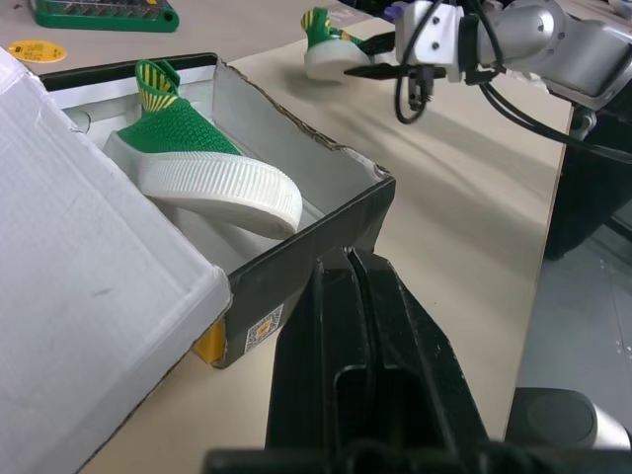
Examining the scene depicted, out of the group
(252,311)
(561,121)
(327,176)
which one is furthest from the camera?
(561,121)

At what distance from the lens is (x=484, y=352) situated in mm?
243

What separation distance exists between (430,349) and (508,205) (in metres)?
0.35

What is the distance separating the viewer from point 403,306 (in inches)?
2.77

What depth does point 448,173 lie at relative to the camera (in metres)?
0.38

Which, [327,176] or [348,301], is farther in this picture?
[327,176]

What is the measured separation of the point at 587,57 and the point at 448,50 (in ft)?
0.35

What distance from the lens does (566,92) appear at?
33.7 cm

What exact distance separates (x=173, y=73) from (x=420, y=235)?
8.12 inches

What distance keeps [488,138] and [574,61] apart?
0.488 feet

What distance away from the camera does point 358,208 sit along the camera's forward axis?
204 millimetres

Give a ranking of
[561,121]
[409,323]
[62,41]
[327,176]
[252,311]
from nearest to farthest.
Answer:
[409,323] < [252,311] < [327,176] < [62,41] < [561,121]

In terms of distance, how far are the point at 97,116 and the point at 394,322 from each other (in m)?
0.25

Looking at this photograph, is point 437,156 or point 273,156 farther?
point 437,156

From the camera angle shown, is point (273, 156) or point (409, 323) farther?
point (273, 156)

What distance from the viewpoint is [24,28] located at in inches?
15.08

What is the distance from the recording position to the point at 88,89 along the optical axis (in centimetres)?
22.6

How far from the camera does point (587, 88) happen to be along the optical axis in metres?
0.32

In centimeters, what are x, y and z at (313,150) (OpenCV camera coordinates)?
(-0.2, -5.6, 24.7)

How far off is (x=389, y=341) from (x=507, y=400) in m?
0.20

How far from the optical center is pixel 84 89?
225 mm

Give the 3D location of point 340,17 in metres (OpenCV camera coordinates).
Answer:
(0.040, -0.382, 0.665)

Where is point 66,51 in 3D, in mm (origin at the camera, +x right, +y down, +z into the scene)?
(-242, -181, 372)
